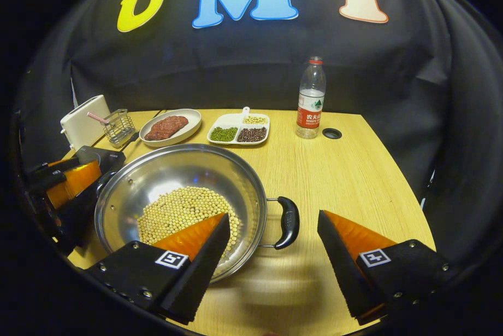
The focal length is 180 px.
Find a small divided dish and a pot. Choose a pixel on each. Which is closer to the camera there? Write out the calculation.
Small divided dish: pixel (228, 121), depth ≈ 48.8 cm
Pot: pixel (187, 164), depth ≈ 28.7 cm
Comparison: 28.7 < 48.8
Closer: pot
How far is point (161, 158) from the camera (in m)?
0.276
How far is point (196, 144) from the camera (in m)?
0.292
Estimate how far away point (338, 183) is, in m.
0.304
